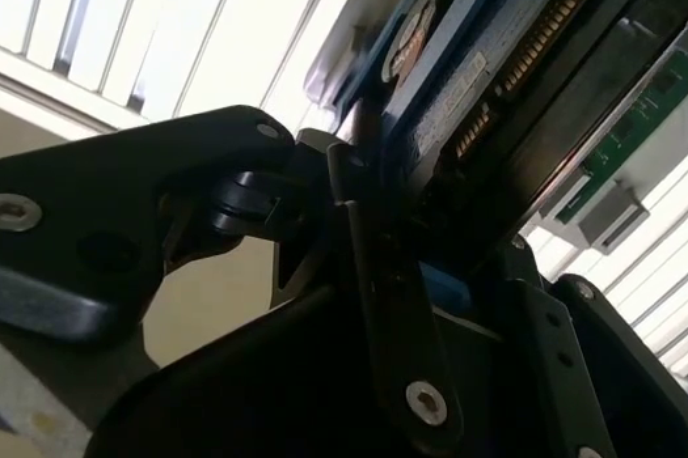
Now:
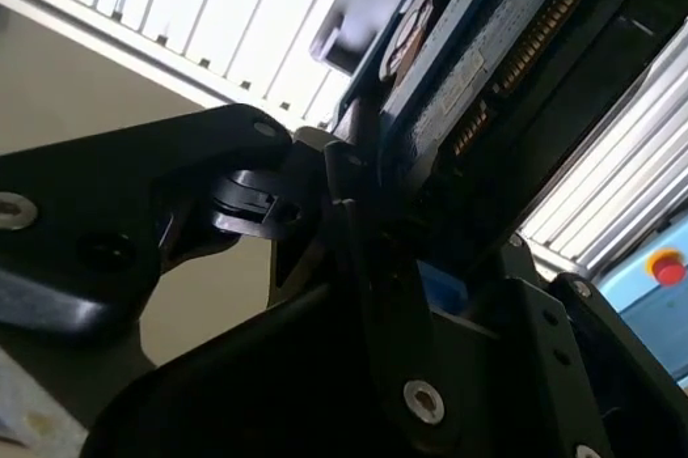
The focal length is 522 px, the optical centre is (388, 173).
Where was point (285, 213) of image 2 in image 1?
on the gripper
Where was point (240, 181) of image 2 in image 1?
moved
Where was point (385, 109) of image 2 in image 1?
moved
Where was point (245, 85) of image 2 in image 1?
hidden
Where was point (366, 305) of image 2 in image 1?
on the gripper
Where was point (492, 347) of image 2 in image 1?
on the gripper
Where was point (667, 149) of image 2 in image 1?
out of view
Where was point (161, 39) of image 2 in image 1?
[60, 67]
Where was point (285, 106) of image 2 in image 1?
hidden
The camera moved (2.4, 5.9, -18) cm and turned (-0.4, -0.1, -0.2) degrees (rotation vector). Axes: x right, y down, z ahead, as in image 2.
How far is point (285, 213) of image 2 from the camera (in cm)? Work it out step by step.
In image 1: it moves with the camera, so can't triangulate
Depth ≈ 11.2 cm
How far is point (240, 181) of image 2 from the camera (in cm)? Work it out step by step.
In image 1: it moved, so can't triangulate
Depth ≈ 10.5 cm
